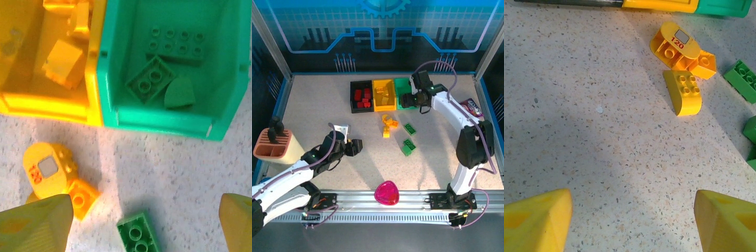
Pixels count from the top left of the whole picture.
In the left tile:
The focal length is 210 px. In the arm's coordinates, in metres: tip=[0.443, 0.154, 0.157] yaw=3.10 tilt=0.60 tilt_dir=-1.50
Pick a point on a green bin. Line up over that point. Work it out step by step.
Green bin: pixel (157, 125)
Going straight down, the gripper lands at: (155, 175)
Error right in the image ≈ 0.005 m
Error up in the image ≈ 0.052 m
Image right, in the arm's axes = (cos(yaw), sin(yaw)) = (cos(3.10), sin(3.10)) = (-0.999, 0.042)
Image up, in the arm's axes = (-sin(yaw), cos(yaw)) = (-0.042, -0.999)
Move = error right · image right + error up · image up = 0.005 · (-0.999, 0.042) + 0.052 · (-0.042, -0.999) = (-0.007, -0.052) m
Target = tip + move = (0.443, 0.154) + (-0.007, -0.052) = (0.436, 0.102) m
Length of the move = √((-0.007)² + (-0.052)²) = 0.052 m
Lined up already (within 0.02 m)? 0.052 ≥ 0.02, so no
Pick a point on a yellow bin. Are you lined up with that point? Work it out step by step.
Yellow bin: pixel (42, 107)
Going straight down, the gripper lands at: (155, 175)
Error right in the image ≈ -0.115 m
Error up in the image ≈ 0.073 m
Image right, in the arm's axes = (cos(yaw), sin(yaw)) = (cos(3.10), sin(3.10)) = (-0.999, 0.042)
Image up, in the arm's axes = (-sin(yaw), cos(yaw)) = (-0.042, -0.999)
Move = error right · image right + error up · image up = -0.115 · (-0.999, 0.042) + 0.073 · (-0.042, -0.999) = (0.112, -0.078) m
Target = tip + move = (0.443, 0.154) + (0.112, -0.078) = (0.555, 0.076) m
Length of the move = √(0.112² + (-0.078)²) = 0.136 m
Lined up (within 0.02 m)? 0.136 ≥ 0.02, so no
